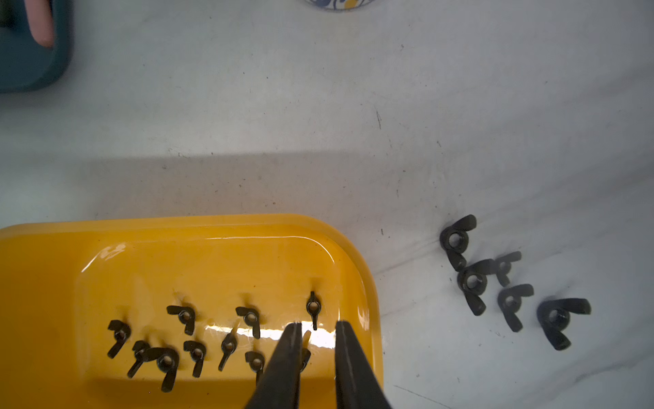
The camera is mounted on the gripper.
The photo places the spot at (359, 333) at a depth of 5.7 in.
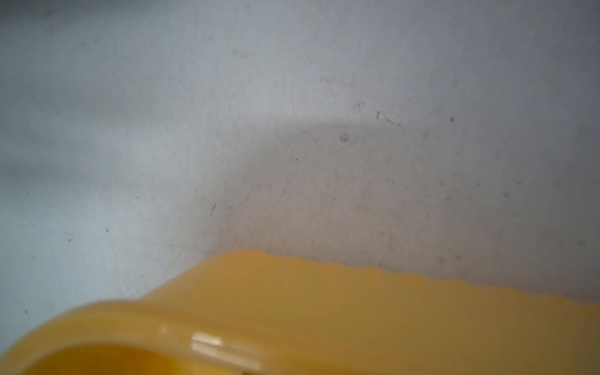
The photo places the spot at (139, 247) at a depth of 4.4 in.
